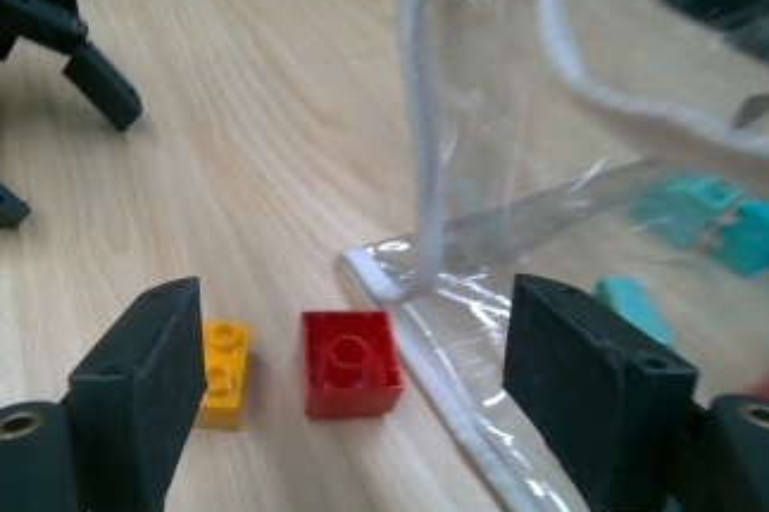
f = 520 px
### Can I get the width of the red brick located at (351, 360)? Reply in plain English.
I'd estimate 3.1 cm.

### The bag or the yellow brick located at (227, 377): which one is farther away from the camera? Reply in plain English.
That's the bag.

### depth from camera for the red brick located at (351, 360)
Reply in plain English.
Around 18.0 cm.

